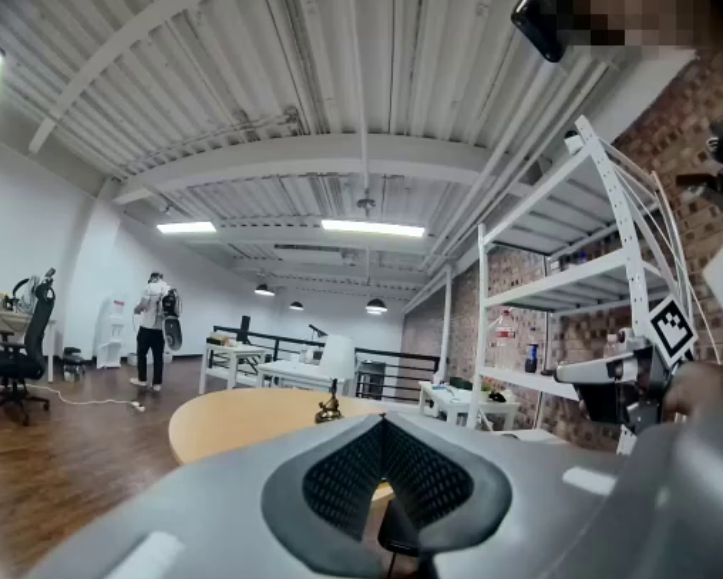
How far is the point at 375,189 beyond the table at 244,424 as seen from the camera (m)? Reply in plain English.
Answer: I'd say 2.08m.
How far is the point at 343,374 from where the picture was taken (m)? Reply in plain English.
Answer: 0.82m, roughly.
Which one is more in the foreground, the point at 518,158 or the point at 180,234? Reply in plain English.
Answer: The closer one is the point at 518,158.
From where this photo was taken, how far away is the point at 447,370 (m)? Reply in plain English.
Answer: Depth: 3.31m.
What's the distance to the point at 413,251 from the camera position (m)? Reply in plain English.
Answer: It's roughly 3.69m from the lens.
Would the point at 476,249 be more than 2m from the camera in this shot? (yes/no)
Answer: Yes.
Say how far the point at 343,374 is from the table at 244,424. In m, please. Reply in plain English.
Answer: Just about 0.44m.
